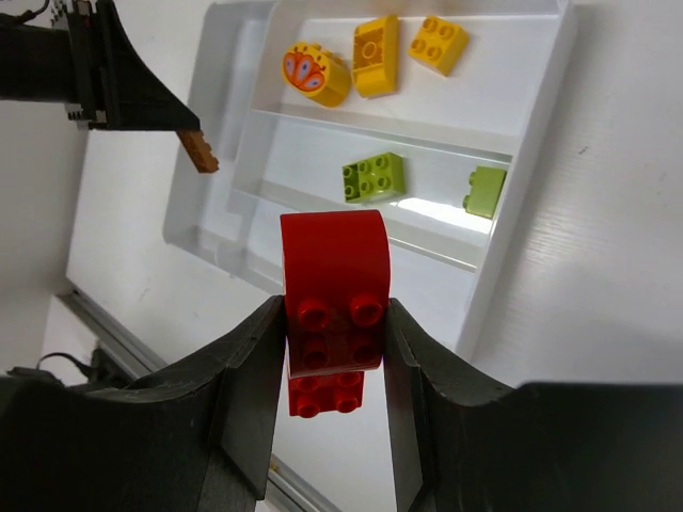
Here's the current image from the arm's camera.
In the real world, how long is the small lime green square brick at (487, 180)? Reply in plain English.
Taking its longest dimension, the small lime green square brick at (487, 180) measures about 1.2in.
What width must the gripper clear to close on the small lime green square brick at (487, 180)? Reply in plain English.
The small lime green square brick at (487, 180) has a width of 0.7in.
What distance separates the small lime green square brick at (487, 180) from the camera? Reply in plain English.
Seen from the camera, the small lime green square brick at (487, 180) lies at a depth of 10.5in.
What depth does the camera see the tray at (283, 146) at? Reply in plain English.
The distance between the camera and the tray at (283, 146) comes out to 16.5in.
